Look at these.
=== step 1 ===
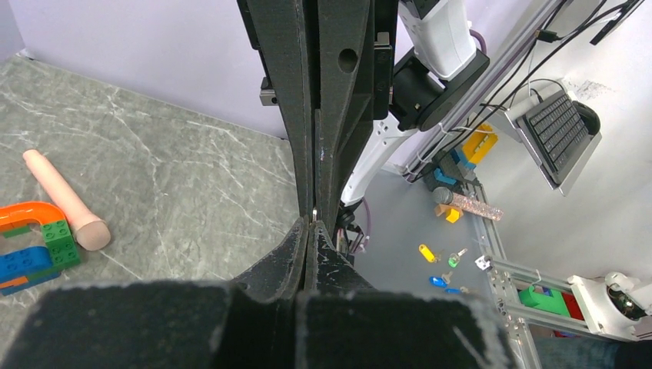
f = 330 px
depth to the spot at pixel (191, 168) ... 72.3 centimetres
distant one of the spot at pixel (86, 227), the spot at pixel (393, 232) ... The spot at pixel (393, 232)
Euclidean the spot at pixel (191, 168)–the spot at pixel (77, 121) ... 25.1 centimetres
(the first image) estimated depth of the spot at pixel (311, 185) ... 15.1 centimetres
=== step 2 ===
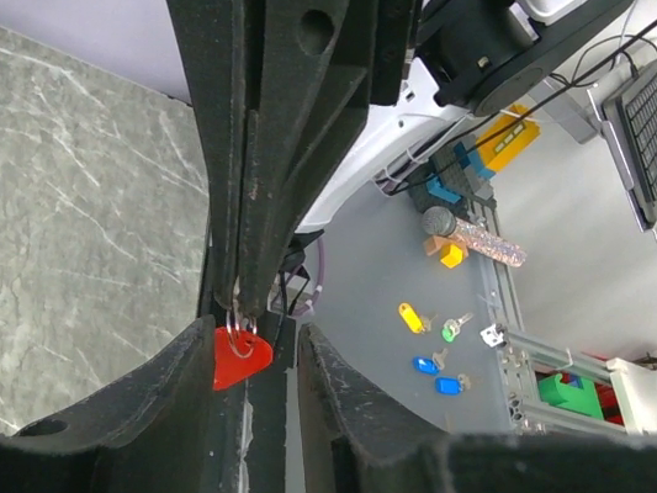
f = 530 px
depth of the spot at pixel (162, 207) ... 64.7 centimetres
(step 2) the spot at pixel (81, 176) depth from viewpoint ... 60.1 centimetres
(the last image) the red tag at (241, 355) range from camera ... 16.6 centimetres
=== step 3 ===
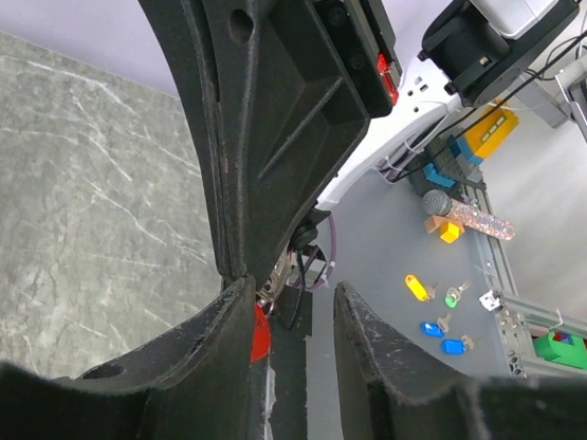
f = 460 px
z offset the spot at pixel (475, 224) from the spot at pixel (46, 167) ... 31.7 centimetres
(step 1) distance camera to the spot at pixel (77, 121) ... 69.1 centimetres
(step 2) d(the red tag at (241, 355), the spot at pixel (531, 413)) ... 78.5 centimetres
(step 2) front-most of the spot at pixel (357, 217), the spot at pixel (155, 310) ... The spot at pixel (155, 310)
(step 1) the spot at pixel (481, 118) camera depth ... 80.6 centimetres
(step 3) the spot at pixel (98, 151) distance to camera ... 62.2 centimetres
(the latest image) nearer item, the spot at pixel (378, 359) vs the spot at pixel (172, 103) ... The spot at pixel (378, 359)
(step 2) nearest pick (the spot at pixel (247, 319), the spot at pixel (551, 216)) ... The spot at pixel (247, 319)
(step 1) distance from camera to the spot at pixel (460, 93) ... 45.3 centimetres
